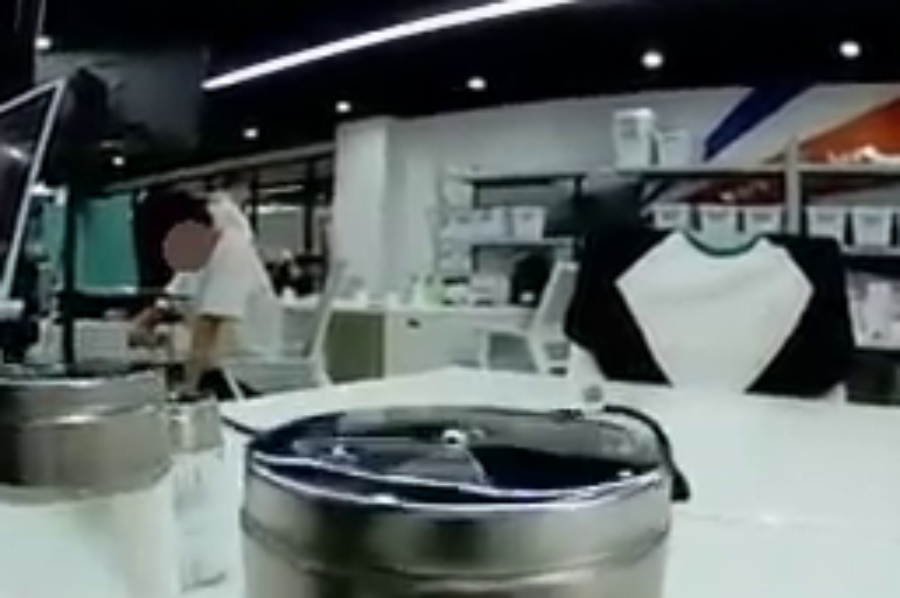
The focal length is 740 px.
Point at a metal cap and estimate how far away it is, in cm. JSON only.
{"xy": [446, 557], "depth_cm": 6.9}
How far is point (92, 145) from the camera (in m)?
1.82
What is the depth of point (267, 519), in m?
0.08
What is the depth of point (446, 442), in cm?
8.6
